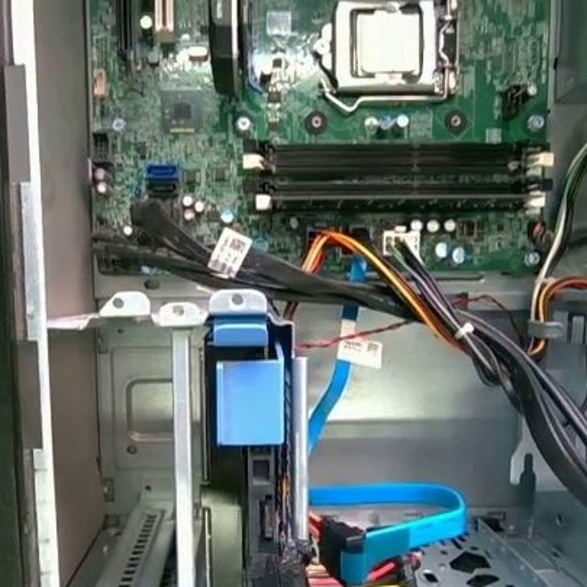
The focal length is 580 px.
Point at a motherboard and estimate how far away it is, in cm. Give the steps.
Location: (281, 122)
Endpoints: (92, 136), (544, 136)
Apparent span = 544 - 92 = 452 px
True span ≈ 24.0 cm
Depth = focal length * true span / apparent span = 580 * 24.0 / 452 = 30.8 cm
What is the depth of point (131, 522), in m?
0.314
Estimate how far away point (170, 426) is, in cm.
33.6
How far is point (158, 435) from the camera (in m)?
0.336
